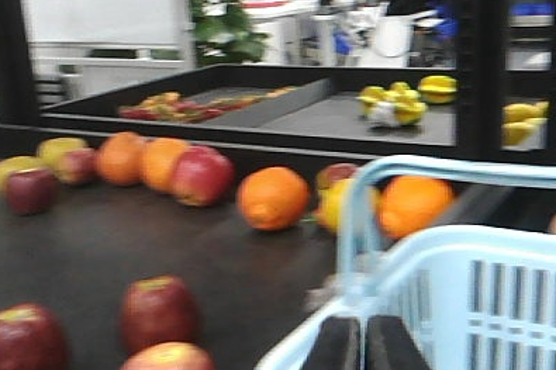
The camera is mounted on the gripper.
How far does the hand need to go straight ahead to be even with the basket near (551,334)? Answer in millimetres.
356 millimetres

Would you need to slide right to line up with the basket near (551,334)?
yes

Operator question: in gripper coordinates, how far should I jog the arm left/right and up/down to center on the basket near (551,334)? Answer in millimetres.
right 149 millimetres, down 221 millimetres

